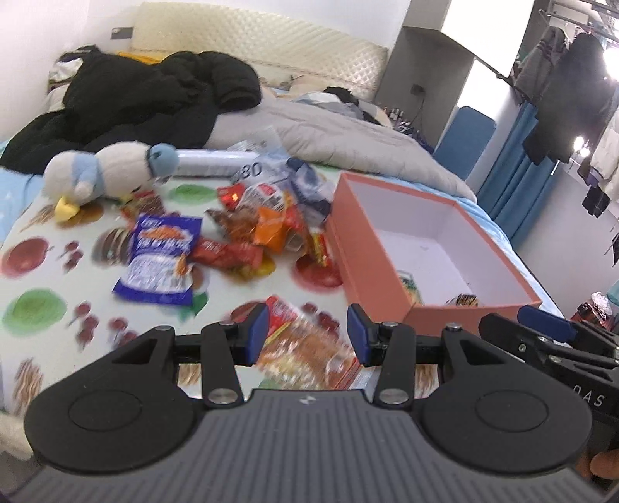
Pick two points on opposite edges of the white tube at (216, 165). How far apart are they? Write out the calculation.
Actual size: about 5.9 cm
Opposite edges: (216, 150), (216, 177)
Apparent size = 177 - 150 = 27 px
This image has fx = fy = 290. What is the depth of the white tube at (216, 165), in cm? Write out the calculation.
Depth = focal length * actual size / apparent size = 290 * 5.9 / 27 = 63.4 cm
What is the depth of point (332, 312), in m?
0.411
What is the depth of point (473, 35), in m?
1.285
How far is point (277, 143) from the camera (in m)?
0.683
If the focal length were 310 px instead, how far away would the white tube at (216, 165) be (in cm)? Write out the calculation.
Depth = focal length * actual size / apparent size = 310 * 5.9 / 27 = 67.7 cm
